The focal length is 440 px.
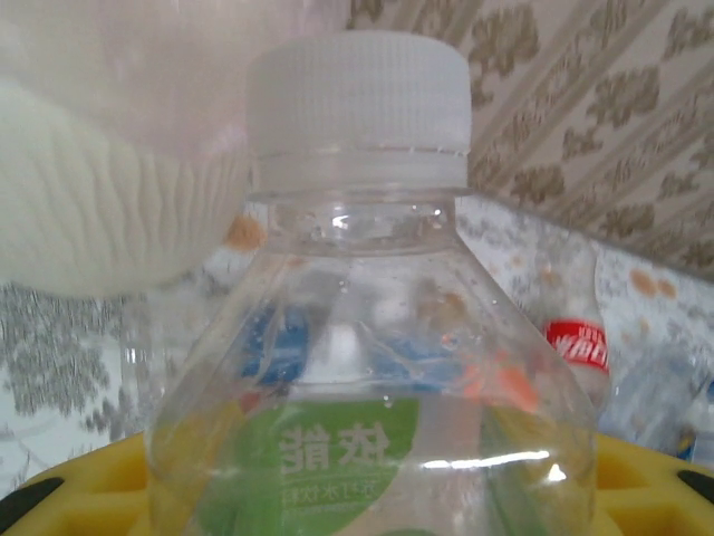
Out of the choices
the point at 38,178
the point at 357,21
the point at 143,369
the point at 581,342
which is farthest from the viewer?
the point at 357,21

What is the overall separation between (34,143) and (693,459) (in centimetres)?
58.9

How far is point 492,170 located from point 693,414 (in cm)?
35.2

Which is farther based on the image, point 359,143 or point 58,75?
point 58,75

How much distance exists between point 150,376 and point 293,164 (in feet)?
0.933

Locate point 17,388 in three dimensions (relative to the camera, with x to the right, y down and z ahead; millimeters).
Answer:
(-226, 78, 283)

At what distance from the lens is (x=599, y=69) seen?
418 millimetres

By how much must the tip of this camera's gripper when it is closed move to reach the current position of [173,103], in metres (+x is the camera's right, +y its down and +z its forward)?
(-0.076, -0.100, 0.078)

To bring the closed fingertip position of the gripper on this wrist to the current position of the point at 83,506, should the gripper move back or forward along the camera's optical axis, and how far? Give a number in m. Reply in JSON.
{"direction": "back", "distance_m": 0.036}

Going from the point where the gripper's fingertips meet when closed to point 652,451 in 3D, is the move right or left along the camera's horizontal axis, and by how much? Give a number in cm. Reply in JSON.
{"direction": "right", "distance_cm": 4.5}

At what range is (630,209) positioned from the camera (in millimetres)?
558

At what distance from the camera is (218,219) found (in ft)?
1.055

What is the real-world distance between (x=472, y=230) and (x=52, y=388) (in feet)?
1.357

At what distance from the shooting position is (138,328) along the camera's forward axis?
32.6 cm

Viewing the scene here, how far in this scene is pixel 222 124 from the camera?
0.197 m

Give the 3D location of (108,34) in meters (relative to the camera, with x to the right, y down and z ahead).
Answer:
(-0.081, -0.075, 0.137)

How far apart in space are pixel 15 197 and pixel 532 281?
46.0 centimetres

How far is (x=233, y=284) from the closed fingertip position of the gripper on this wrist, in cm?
29.8

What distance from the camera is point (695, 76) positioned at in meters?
0.411

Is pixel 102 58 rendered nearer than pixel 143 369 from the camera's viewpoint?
Yes

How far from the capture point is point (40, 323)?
30.6 cm

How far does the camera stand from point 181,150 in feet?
0.657

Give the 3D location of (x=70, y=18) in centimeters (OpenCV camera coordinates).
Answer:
(-8.7, -7.5, 12.9)

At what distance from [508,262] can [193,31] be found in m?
0.415

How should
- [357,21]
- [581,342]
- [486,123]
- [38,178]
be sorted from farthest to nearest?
[486,123]
[357,21]
[581,342]
[38,178]

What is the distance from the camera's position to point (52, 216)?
0.222m

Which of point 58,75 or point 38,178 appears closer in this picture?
point 58,75
